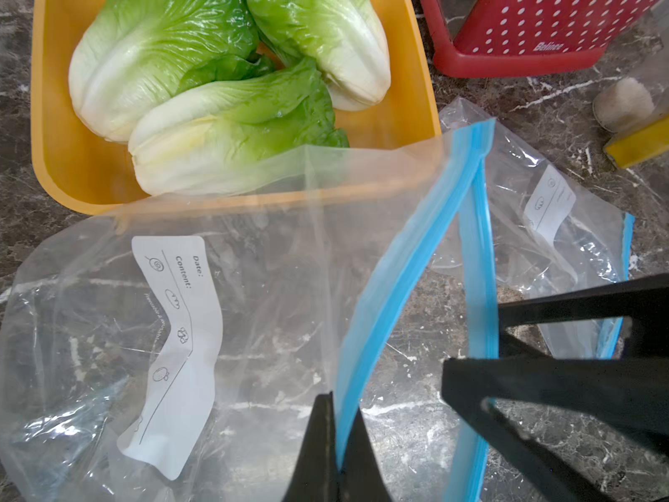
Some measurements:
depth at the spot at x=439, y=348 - 0.32 metres
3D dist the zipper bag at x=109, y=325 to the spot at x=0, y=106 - 0.24 metres
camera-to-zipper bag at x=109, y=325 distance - 0.26 metres
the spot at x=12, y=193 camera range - 0.27 metres
